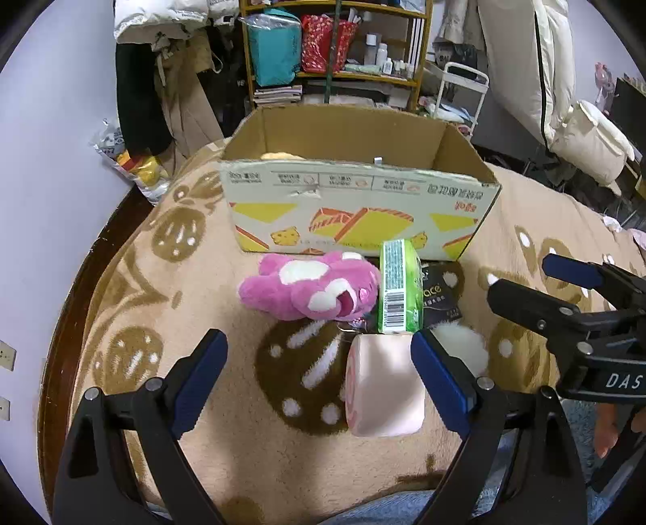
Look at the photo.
What's farther from the viewpoint: point (409, 105) or point (114, 340)?
=> point (409, 105)
Find the distance between point (493, 389) and the camera.
=> approximately 6.1 cm
Quick sanity check: point (195, 275) more than 64 cm out from the camera? Return a boolean.
=> false
Assess if point (441, 426) is at a larger distance from the camera than point (147, 202). Return a boolean.
=> false
Tell me the distance from the viewpoint to point (487, 179).
=> approximately 18.8 cm
Distance of point (147, 202) relative to point (409, 105)?
=> approximately 131.8 cm
